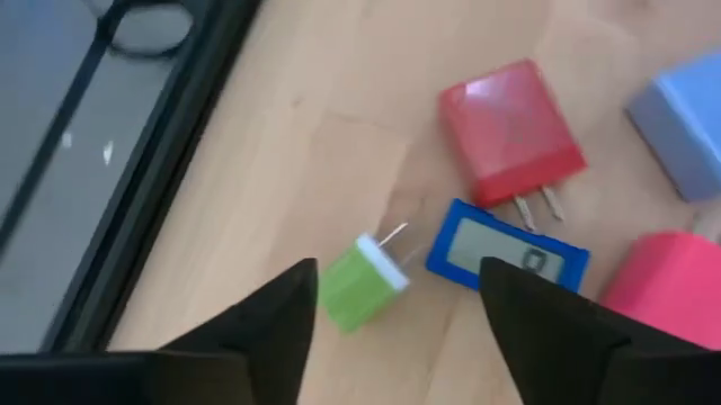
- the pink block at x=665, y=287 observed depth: 12.9 cm.
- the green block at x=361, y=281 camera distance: 14.5 cm.
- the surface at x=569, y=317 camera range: 6.8 cm.
